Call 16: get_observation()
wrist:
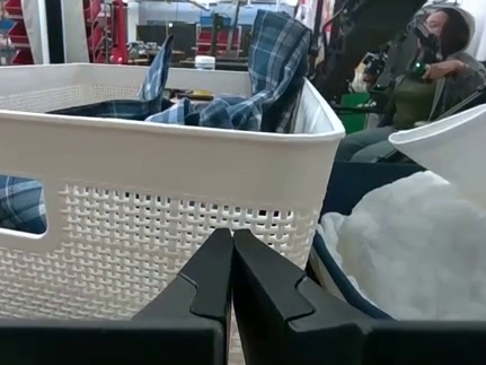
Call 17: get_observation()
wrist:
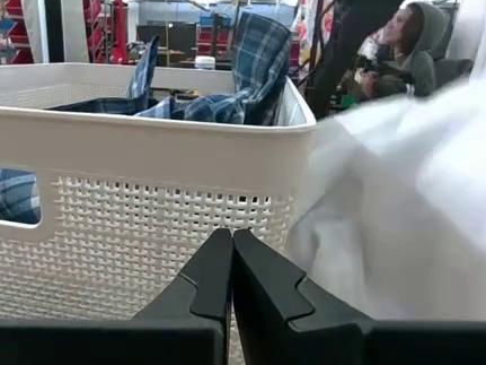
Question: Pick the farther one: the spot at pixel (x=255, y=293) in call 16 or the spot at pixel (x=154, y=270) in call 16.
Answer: spot at pixel (x=154, y=270) in call 16

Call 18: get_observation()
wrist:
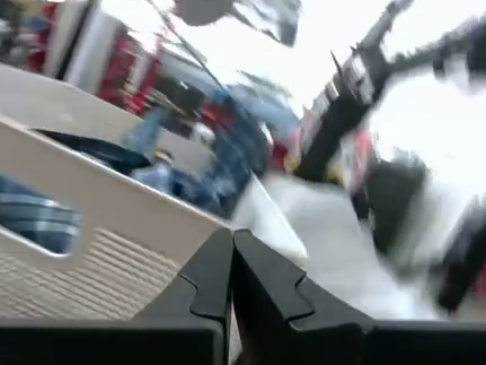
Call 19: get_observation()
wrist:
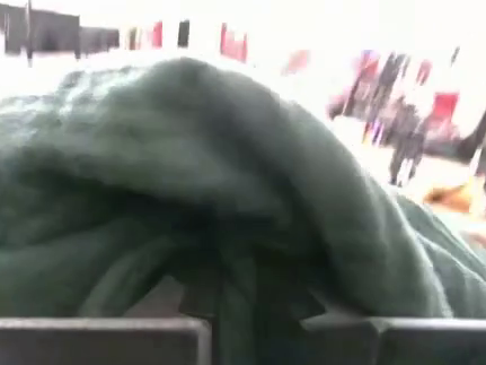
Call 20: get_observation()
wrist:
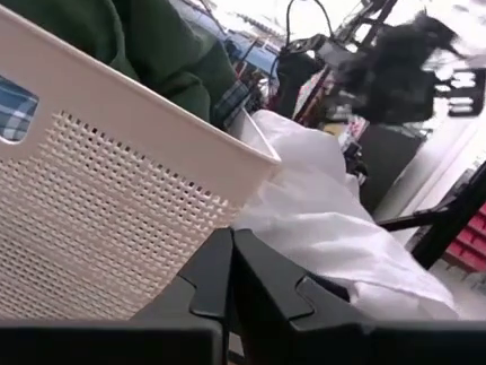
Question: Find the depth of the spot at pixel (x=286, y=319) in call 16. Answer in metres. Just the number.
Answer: 0.060

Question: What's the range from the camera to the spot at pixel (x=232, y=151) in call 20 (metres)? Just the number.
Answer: 0.166

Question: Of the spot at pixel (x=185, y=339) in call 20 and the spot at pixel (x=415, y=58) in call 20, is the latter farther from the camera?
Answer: Yes

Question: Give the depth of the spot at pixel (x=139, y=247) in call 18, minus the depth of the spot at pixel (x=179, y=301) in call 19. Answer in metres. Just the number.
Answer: 0.090

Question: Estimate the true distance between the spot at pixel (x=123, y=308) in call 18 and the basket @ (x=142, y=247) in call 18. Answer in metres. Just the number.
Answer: 0.030

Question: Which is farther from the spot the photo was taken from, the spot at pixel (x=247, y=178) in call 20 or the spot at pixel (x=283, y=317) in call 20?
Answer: spot at pixel (x=247, y=178) in call 20

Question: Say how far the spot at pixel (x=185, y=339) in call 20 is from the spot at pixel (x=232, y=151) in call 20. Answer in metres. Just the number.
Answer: 0.136

